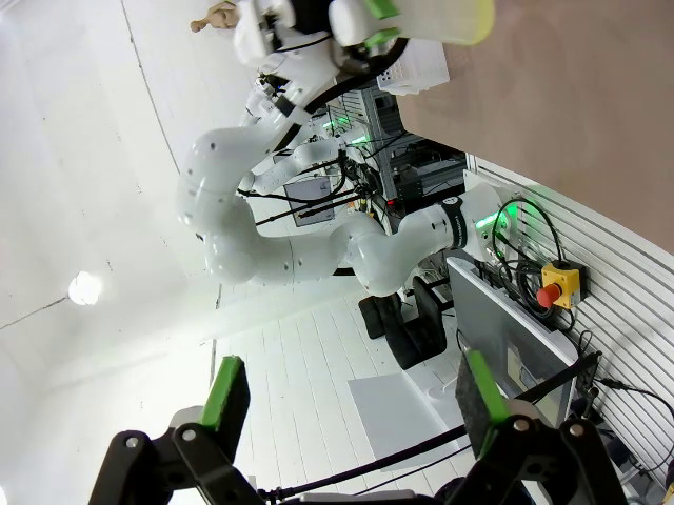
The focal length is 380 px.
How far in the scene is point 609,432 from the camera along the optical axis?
626mm

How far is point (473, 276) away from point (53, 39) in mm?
5449

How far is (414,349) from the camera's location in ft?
7.605

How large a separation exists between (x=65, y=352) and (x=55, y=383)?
1.962ft

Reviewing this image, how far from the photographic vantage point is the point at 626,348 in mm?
552

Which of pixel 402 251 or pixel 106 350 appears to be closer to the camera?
pixel 402 251

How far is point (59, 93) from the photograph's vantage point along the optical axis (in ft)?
11.670

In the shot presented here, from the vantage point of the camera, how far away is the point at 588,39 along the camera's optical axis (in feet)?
0.978

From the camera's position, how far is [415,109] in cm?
84.4

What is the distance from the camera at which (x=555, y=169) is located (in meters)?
0.453

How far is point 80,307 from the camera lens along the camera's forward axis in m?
4.446

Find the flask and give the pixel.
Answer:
[427,15]

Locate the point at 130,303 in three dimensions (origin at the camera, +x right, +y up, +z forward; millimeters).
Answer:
(-2892, -631, 4692)

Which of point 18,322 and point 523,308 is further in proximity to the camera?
point 18,322

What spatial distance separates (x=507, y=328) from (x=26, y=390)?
512.4 centimetres

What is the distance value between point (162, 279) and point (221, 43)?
3203mm

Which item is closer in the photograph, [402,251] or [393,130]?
[402,251]

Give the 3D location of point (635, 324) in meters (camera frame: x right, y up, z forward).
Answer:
(0.519, -0.117, 0.515)
